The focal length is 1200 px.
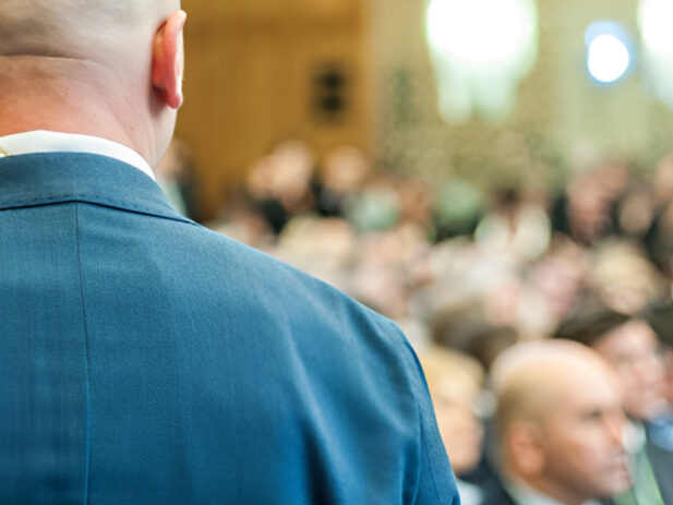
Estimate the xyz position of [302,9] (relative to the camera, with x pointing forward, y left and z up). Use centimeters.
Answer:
(1737, 49, 351)

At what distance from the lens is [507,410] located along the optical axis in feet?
11.6

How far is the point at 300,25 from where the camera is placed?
685 inches

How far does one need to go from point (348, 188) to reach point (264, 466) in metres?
11.2

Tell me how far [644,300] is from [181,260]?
16.9 ft

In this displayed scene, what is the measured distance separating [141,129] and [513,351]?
8.75 feet

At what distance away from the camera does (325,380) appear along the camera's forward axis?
120cm

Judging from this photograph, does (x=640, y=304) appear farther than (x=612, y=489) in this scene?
Yes

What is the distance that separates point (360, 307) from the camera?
4.04ft

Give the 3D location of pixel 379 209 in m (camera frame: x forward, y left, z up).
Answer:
(11.52, -0.41, 0.41)

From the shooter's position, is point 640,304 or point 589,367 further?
point 640,304

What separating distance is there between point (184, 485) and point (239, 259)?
8.9 inches

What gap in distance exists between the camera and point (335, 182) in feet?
40.8

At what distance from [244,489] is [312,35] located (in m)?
16.6

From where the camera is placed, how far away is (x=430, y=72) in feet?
57.5

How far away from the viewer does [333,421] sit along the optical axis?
47.0 inches

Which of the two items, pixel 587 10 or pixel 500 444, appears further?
pixel 587 10

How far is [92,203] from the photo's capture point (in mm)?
1185

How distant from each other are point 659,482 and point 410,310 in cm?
306

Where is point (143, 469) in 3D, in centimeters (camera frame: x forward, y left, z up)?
(111, 18, -20)

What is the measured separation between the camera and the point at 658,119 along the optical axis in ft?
55.3

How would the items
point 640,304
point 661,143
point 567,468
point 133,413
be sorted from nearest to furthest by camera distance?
point 133,413 < point 567,468 < point 640,304 < point 661,143

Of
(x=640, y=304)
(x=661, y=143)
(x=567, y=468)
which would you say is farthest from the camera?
(x=661, y=143)
